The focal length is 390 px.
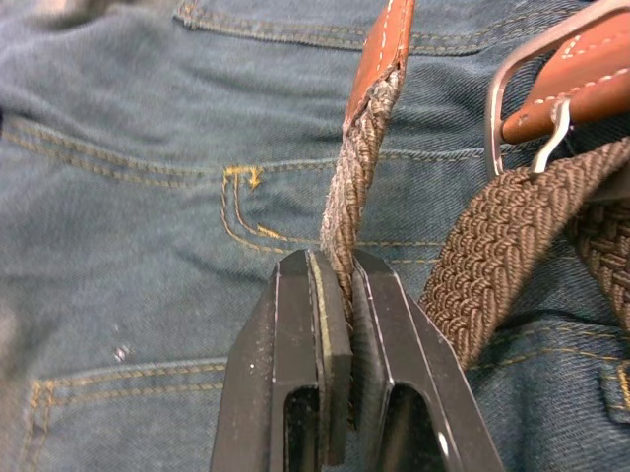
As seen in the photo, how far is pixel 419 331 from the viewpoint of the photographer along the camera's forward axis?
65 millimetres

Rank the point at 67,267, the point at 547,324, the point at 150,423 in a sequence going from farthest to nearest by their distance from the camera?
the point at 67,267, the point at 150,423, the point at 547,324

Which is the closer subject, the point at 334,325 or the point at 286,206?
the point at 334,325

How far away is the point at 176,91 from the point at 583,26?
0.169 m

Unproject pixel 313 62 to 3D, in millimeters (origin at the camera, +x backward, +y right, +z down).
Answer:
(-182, 0, -81)

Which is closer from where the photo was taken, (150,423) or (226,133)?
(150,423)

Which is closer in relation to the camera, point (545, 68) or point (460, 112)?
point (545, 68)

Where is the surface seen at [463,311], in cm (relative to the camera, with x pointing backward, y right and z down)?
(-8.6, 3.4, 1.7)

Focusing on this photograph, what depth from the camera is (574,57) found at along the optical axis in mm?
105

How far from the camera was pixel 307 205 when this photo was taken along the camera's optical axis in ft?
0.489

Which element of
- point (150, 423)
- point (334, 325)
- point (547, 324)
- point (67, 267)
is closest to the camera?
point (334, 325)

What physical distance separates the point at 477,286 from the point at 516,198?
0.074 ft

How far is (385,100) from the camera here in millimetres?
88

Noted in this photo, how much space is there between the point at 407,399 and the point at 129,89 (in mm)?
199

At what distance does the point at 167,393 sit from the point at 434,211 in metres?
0.114

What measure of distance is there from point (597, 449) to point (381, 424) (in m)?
0.073

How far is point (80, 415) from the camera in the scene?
0.143 m

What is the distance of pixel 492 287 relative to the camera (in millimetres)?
84

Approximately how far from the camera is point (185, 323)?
5.74 inches

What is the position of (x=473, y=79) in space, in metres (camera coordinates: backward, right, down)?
(-0.149, 0.063, -0.060)

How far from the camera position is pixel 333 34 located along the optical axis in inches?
7.38

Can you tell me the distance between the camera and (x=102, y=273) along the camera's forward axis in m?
0.162

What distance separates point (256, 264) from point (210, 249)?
0.073ft
